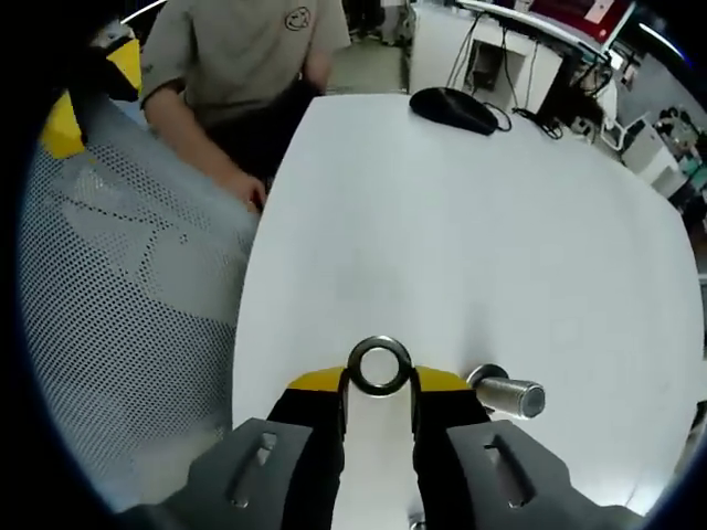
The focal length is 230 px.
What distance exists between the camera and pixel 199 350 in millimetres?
152

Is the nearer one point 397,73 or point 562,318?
point 562,318

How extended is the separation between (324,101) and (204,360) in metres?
0.348

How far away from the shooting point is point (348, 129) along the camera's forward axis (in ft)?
0.778

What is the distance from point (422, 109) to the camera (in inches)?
9.21

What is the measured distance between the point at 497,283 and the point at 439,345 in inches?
2.73

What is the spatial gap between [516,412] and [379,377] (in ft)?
0.306

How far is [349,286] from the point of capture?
171 mm

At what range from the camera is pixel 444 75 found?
133.8cm

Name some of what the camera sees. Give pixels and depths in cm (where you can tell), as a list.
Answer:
- mesh chair [122, 287]
- threaded stud [507, 395]: 9.0 cm
- white table [464, 221]: 18.8 cm
- seated person [238, 66]
- steel ring washer [379, 368]
- mouse [455, 110]: 21.7 cm

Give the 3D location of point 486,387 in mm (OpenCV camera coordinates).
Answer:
(72, 75, 116)

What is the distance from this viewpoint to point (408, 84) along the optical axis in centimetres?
156.1

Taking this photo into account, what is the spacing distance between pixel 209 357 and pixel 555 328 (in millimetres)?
304

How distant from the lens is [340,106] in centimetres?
25.9

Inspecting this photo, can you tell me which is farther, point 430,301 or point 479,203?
point 479,203

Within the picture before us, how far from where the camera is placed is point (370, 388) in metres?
0.120

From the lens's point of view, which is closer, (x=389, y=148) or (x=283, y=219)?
(x=283, y=219)

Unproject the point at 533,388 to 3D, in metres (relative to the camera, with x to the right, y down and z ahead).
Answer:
(0.077, 0.058, 0.079)
